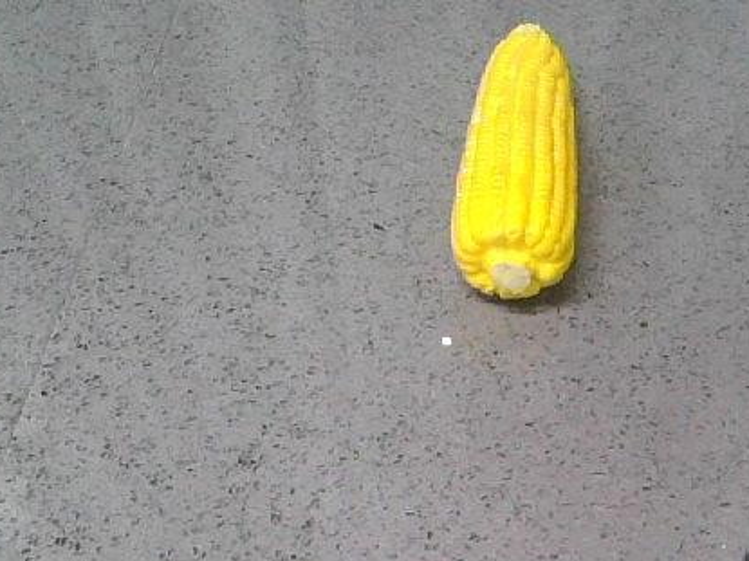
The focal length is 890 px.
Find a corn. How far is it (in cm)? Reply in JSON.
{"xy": [515, 215], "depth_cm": 34.4}
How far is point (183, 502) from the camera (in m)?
0.311
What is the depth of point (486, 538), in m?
0.307
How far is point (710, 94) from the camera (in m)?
0.475
